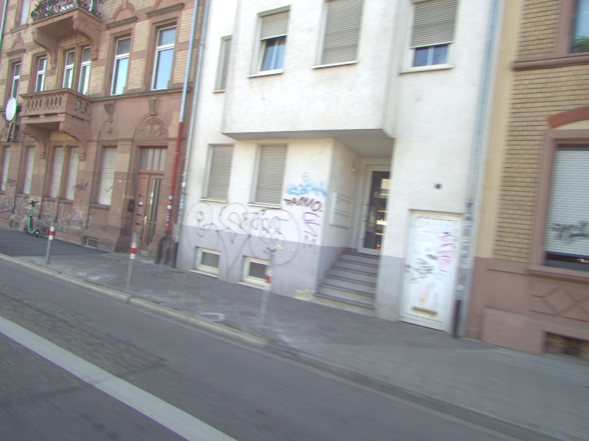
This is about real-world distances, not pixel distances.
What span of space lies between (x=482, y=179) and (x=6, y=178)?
61.2 feet

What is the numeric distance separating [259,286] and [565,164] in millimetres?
6307

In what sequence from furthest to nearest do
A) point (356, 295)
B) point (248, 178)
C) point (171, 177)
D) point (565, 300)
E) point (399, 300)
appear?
point (171, 177)
point (248, 178)
point (356, 295)
point (399, 300)
point (565, 300)

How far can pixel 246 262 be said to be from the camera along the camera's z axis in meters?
8.88

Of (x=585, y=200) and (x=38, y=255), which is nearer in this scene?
(x=585, y=200)

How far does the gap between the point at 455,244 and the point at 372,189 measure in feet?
13.2

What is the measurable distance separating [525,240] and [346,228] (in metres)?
3.81

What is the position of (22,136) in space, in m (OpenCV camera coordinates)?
(-11.25, -3.36, 14.96)

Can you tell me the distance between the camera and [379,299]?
23.2 feet

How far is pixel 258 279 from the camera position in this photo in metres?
8.67

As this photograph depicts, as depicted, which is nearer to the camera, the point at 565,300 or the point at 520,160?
the point at 565,300

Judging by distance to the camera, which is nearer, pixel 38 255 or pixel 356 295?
pixel 356 295

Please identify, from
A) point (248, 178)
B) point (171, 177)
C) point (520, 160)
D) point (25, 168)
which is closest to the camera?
point (520, 160)

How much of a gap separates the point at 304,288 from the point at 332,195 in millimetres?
2040

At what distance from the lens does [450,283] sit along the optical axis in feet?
21.8

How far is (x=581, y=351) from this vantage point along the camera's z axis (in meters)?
5.79

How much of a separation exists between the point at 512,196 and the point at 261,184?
5267mm

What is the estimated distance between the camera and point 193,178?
9854mm

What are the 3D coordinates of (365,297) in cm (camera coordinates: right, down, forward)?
(145, 151, 740)

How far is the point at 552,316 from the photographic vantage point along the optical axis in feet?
18.8

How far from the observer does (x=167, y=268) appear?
9683 mm

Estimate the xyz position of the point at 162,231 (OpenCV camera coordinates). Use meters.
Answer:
(-3.79, 0.31, 10.33)

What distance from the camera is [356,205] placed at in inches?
366
